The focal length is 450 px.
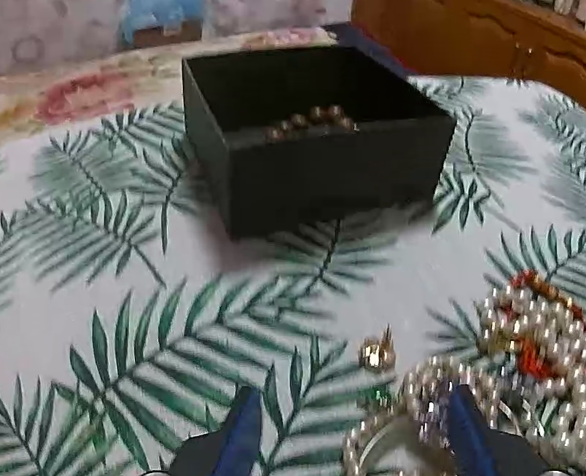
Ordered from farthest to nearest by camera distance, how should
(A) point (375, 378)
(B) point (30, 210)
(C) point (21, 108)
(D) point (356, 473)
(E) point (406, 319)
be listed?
1. (C) point (21, 108)
2. (B) point (30, 210)
3. (E) point (406, 319)
4. (A) point (375, 378)
5. (D) point (356, 473)

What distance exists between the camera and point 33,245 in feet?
0.733

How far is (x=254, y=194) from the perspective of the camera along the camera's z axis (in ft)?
0.694

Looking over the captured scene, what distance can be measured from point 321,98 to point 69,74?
3.688 feet

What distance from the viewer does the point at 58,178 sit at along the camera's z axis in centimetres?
27.1

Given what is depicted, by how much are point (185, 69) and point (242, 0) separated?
1.959 meters

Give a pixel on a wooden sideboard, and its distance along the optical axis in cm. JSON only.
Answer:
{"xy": [539, 36], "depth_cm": 122.4}

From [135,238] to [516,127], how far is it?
1.064ft

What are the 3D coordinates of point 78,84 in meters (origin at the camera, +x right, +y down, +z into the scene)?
(-0.597, -0.428, 1.083)

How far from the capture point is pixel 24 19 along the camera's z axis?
5.031 ft

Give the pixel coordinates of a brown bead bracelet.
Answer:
[315, 117]

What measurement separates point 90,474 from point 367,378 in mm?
117

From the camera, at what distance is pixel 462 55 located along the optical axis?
1574 millimetres

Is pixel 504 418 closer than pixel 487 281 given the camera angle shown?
Yes

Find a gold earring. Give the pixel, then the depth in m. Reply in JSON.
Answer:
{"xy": [379, 353], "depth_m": 0.179}

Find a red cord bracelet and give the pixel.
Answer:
[534, 360]

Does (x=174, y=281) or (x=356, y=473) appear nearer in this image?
(x=356, y=473)

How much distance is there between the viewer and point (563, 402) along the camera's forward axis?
0.160 m

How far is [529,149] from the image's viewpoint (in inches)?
12.94

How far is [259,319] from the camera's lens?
0.193m

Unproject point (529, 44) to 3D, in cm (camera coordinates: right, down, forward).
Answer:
(77.4, -68.6, 127.5)
